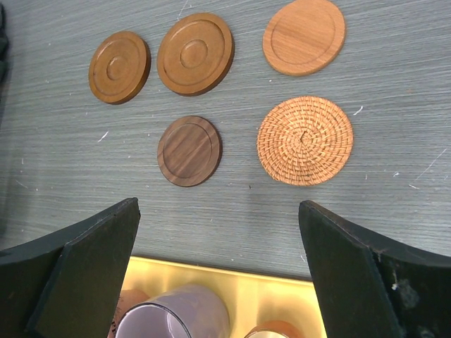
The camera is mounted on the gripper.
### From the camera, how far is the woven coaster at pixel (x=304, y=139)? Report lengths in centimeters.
approximately 29.2 cm

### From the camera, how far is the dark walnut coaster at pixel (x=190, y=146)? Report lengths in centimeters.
approximately 34.5 cm

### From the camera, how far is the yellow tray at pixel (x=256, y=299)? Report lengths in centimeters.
approximately 29.3 cm

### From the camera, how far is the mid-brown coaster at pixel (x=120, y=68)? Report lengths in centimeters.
approximately 40.5 cm

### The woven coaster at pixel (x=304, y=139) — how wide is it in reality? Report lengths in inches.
approximately 3.8 in

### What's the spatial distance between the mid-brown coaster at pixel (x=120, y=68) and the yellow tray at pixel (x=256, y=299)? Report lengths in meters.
approximately 0.361 m

